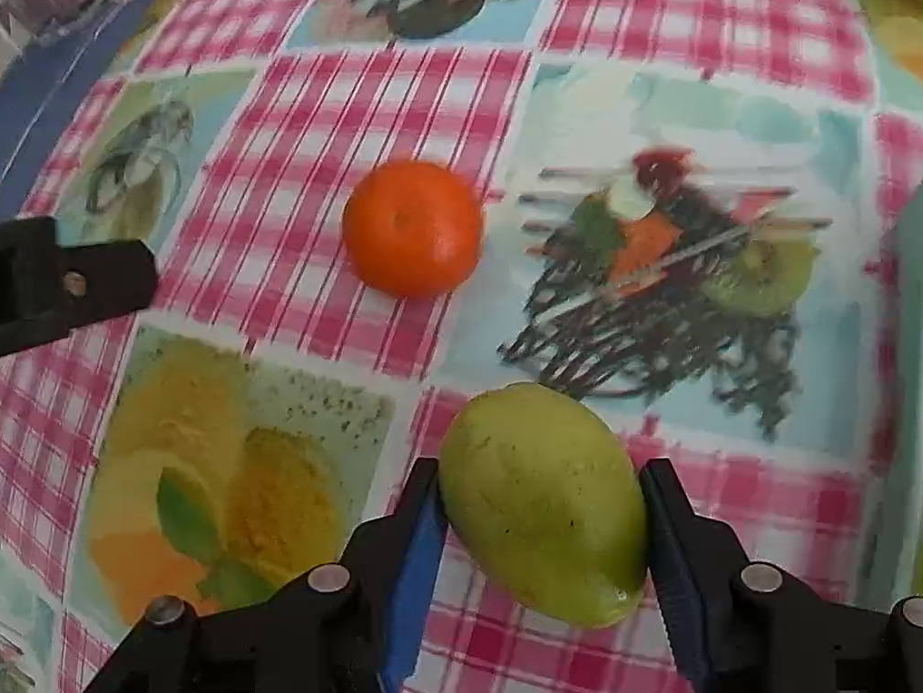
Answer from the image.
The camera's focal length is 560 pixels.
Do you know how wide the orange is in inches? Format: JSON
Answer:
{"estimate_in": 1.5}
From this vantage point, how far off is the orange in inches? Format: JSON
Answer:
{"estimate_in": 5.3}
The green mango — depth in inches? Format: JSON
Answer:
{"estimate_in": 3.8}
